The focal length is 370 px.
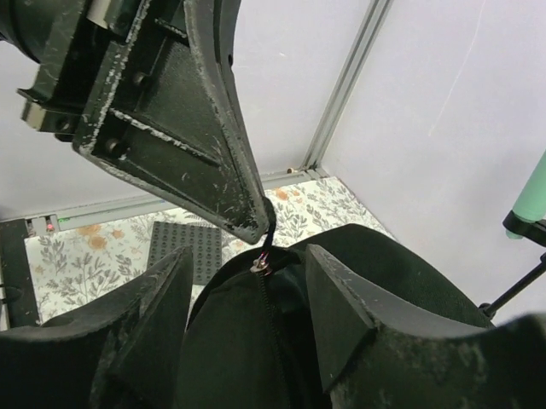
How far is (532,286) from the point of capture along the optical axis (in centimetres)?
63.6

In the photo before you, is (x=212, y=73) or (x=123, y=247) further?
(x=123, y=247)

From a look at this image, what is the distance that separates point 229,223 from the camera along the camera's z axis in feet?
0.507

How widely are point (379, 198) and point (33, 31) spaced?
2.616ft

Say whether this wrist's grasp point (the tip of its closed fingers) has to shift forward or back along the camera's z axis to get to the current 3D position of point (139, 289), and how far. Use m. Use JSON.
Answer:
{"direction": "back", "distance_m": 0.055}

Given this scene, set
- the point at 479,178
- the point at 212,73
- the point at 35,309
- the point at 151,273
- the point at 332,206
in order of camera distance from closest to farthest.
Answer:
the point at 151,273 → the point at 212,73 → the point at 35,309 → the point at 479,178 → the point at 332,206

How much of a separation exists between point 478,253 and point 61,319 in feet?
2.494

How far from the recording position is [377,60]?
0.791m

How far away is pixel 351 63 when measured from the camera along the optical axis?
0.820m

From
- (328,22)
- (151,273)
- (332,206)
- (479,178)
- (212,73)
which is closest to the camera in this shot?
(151,273)

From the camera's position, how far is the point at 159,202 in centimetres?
73.0

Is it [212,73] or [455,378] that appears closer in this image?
[455,378]

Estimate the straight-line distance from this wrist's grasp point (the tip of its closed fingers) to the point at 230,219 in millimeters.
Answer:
17

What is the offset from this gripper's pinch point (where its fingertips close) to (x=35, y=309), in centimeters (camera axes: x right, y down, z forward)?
(-33.4, 13.3, 35.8)

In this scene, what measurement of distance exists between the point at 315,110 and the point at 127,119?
2.575ft

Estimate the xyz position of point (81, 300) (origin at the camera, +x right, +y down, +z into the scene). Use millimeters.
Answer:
(-288, 145, 533)

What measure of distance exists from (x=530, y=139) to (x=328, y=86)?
1.347 feet

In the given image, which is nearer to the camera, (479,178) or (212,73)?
(212,73)

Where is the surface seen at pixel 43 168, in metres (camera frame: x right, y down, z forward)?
(-0.403, -0.064, 0.621)

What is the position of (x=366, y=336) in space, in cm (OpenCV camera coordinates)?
(1.7, 2.5, 7.0)

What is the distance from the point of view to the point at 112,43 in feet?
0.447

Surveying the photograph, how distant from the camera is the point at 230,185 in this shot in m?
0.152

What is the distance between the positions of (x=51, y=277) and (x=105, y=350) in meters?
0.587

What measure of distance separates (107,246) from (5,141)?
0.754 feet

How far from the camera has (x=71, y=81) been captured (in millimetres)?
140

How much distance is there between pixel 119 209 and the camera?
0.688 m

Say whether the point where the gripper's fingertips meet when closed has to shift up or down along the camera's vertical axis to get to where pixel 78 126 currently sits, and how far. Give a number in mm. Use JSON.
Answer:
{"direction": "up", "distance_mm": 52}
